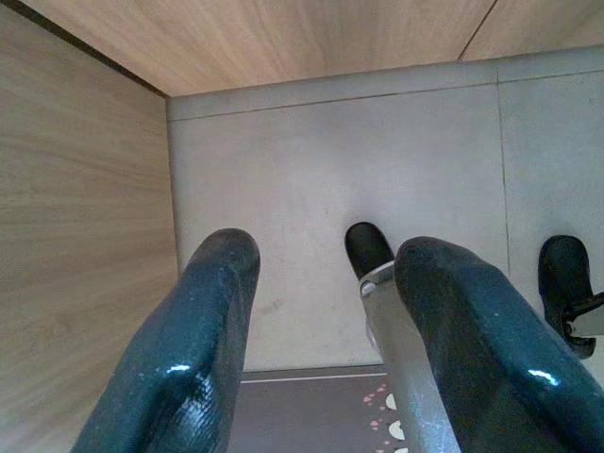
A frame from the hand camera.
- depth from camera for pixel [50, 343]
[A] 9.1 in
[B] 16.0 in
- [B] 16.0 in
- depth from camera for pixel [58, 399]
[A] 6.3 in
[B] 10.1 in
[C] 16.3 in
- [C] 16.3 in
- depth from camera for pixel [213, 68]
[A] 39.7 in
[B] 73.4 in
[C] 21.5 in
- [C] 21.5 in
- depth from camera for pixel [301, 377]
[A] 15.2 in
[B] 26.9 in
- [B] 26.9 in
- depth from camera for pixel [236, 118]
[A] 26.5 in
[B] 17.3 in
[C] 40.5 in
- [A] 26.5 in
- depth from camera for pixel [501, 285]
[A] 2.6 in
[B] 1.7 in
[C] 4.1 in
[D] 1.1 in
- [A] 2.6 in
